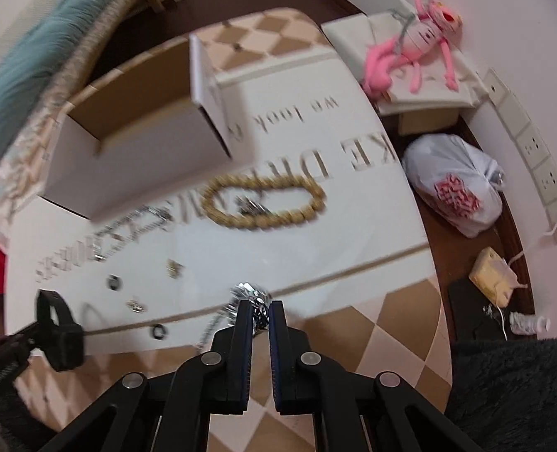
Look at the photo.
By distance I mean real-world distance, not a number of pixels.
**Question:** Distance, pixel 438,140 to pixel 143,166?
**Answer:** 67.1 centimeters

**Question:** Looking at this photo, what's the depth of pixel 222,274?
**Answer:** 18.7 centimeters

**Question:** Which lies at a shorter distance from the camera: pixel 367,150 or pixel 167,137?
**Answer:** Pixel 167,137

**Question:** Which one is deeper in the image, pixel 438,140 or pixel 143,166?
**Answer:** Pixel 438,140

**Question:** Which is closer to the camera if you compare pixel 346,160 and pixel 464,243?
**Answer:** Pixel 346,160

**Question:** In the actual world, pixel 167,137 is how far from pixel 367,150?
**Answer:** 15.9 centimeters

